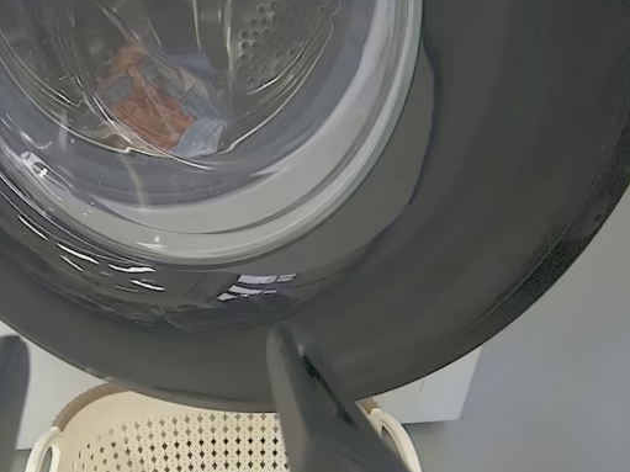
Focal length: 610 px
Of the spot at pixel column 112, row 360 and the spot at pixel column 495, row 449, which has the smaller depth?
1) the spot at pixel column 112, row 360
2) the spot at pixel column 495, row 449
1
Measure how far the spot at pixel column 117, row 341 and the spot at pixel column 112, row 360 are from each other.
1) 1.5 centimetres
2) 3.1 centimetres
1
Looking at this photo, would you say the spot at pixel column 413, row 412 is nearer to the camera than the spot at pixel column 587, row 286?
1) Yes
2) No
1
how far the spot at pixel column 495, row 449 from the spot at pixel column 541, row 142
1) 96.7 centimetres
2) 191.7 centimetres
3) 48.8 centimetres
3
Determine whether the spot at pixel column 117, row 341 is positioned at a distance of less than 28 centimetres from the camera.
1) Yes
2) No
2
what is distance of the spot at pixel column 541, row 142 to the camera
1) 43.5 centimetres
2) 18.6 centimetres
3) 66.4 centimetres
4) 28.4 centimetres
4
